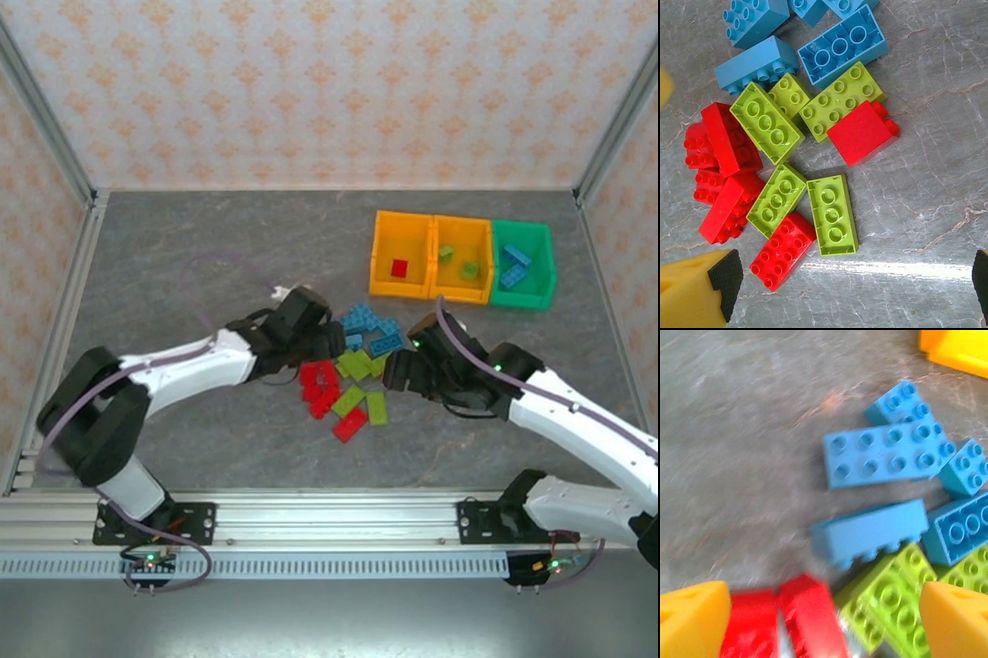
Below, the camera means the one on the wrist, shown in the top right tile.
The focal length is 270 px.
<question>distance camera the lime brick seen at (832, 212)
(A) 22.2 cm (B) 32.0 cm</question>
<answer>(A)</answer>
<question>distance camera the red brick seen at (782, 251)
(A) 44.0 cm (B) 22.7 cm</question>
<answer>(B)</answer>
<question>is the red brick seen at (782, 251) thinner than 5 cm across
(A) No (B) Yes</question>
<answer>(B)</answer>
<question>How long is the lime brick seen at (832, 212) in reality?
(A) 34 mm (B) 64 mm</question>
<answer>(B)</answer>
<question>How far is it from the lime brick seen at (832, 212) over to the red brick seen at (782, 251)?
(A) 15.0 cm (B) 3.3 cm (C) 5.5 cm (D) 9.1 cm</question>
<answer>(C)</answer>
